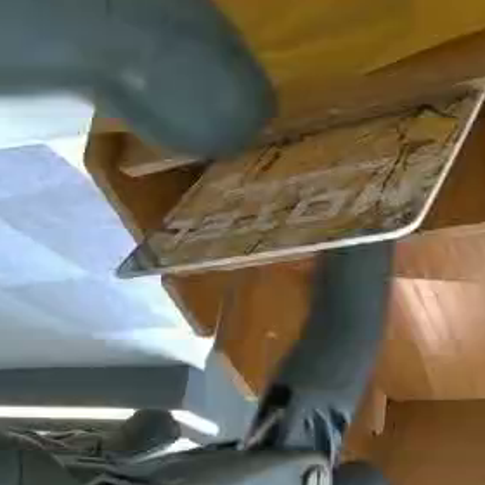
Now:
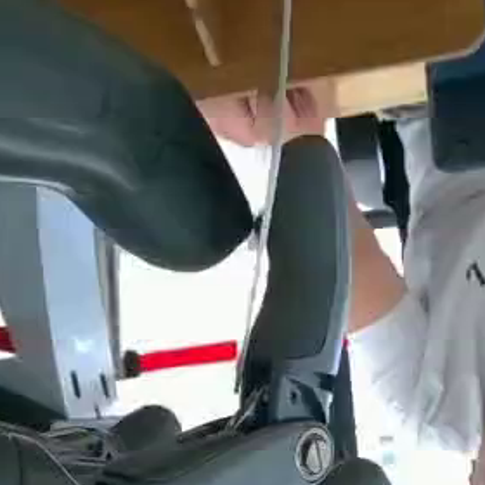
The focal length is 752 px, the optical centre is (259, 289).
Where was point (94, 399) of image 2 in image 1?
out of view
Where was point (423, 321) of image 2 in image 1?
out of view
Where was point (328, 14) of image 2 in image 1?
out of view
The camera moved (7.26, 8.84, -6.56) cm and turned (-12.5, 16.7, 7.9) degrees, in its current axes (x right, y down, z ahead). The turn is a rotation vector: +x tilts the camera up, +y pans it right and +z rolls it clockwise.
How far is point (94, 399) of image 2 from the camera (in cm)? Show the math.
Same point in image 1: out of view, so can't triangulate
Estimated depth ≈ 139.5 cm
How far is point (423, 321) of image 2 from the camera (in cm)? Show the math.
Same point in image 1: out of view, so can't triangulate
Estimated depth ≈ 94.0 cm
